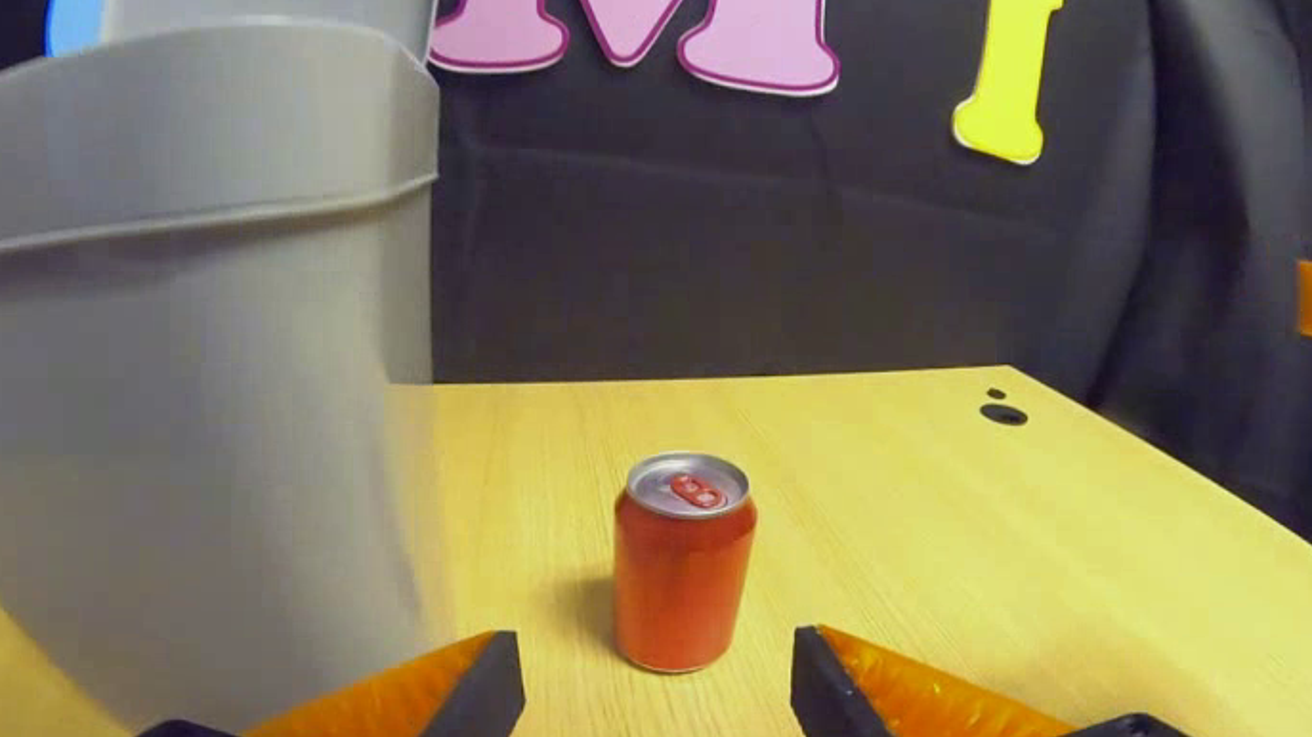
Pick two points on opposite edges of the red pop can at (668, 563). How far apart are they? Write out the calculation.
Real size ≈ 6.0 cm
Endpoints: (613, 563), (749, 563)
Apparent size = 749 - 613 = 136 px
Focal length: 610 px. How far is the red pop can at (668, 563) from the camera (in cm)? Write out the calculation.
Distance from the camera = focal length * real size / apparent size = 610 * 6.0 / 136 = 26.9 cm
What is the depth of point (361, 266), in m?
0.131
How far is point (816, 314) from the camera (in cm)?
62.8
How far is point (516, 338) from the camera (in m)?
0.585
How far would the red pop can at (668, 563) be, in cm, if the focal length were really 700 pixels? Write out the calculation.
Distance from the camera = focal length * real size / apparent size = 700 * 6.0 / 136 = 30.9 cm
